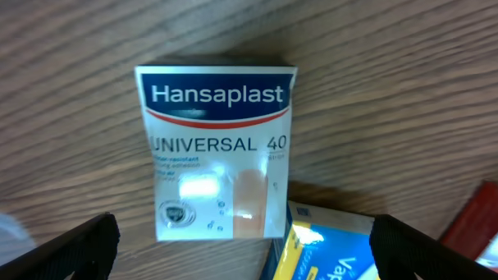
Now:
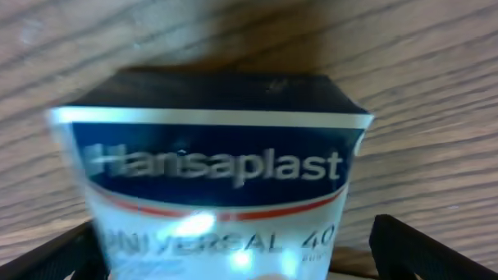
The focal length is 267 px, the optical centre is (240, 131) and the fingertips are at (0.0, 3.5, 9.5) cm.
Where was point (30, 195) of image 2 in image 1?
[95, 145]
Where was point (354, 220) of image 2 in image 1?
[313, 161]
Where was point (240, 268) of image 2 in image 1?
[232, 163]
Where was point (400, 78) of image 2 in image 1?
[329, 58]
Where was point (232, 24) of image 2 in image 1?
[225, 28]
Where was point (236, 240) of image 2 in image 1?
[228, 143]
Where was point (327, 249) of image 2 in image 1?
[284, 153]
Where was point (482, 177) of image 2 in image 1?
[396, 126]
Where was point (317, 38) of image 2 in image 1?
[275, 35]
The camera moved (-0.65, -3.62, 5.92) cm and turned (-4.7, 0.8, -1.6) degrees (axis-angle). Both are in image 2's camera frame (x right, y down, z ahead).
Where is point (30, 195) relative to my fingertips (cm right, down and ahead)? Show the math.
Same point in image 1: (95, 145)
Lens distortion: small
Without the rotation = (95, 145) rotated by (4.7, -0.8, 1.6) degrees = (90, 119)
Disparity in y = 119 - 195 = -76 px
Pixels from centre = 119 - 131 = -12 px
Depth = (focal length * move down - pixels from centre * move ahead) / disparity = (267 * (-3.62) - (-12) * 5.92) / (-76) = (-966.54 - (-71.04)) / (-76) = -895.5 / (-76) = 11.8 cm
Right of the camera = (x - centre x) * depth / focal length = (30 - 240) * 11.8 / 267 = -9.3 cm
Down from the camera = (y - centre y) * depth / focal length = (195 - 131) * 11.8 / 267 = 2.8 cm
From the fingertips = (right, down, depth) - fingertips = (-9.3, 2.8, 11.8) - (0.0, 3.5, 9.5) = (-9.3, -0.7, 2.3) cm
Between the fingers? no
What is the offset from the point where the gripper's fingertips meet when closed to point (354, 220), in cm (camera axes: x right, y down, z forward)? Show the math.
Same point in image 1: (313, 161)
Lens distortion: small
Without the rotation = (313, 161) rotated by (4.7, -0.8, 1.6) degrees = (308, 141)
Disparity in y = 141 - 220 = -79 px
Pixels from centre = 141 - 131 = 10 px
Depth = (focal length * move down - pixels from centre * move ahead) / disparity = (267 * (-3.62) - 10 * 5.92) / (-79) = (-966.54 - 59.2) / (-79) = -1025.74 / (-79) = 13.0 cm
Right of the camera = (x - centre x) * depth / focal length = (354 - 240) * 13.0 / 267 = 5.6 cm
Down from the camera = (y - centre y) * depth / focal length = (220 - 131) * 13.0 / 267 = 4.3 cm
From the fingertips = (right, down, depth) - fingertips = (5.6, 4.3, 13.0) - (0.0, 3.5, 9.5) = (5.6, 0.8, 3.5) cm
Between the fingers? no
